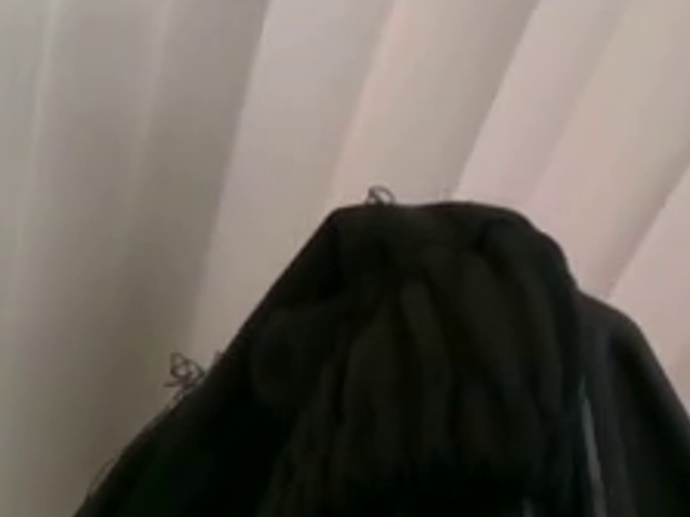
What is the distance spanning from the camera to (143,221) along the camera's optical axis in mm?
910

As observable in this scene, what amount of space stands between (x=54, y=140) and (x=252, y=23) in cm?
18.7

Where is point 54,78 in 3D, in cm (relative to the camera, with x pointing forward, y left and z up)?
(78.4, 20.6, 12.8)

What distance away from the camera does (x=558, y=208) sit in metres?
0.88

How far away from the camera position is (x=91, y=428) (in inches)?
42.83

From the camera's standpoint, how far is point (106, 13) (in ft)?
2.51

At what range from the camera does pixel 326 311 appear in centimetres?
11.9

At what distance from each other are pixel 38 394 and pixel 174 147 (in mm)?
320

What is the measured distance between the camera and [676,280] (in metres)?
0.94

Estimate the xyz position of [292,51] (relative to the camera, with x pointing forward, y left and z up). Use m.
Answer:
(0.764, 0.034, 0.148)

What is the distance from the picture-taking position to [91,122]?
2.704 feet

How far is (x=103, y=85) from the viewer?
808 millimetres

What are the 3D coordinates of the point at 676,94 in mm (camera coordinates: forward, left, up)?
(803, -267, 131)

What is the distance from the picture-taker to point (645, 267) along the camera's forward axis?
3.048 ft

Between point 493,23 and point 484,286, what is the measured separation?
685 millimetres

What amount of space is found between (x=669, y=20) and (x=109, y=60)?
1.374ft
